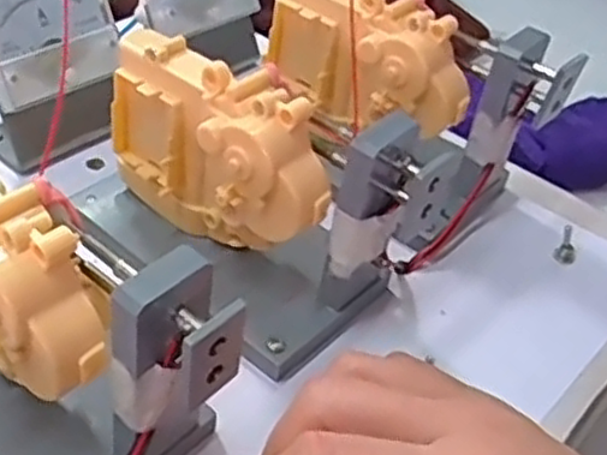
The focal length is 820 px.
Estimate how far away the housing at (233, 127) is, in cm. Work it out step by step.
Edges: (184, 38), (184, 231)
Physical size ≈ 7.3 cm
Size in the image = 231 - 38 = 193 px
Distance = focal length · physical size / size in the image = 820 · 7.3 / 193 = 31.0 cm
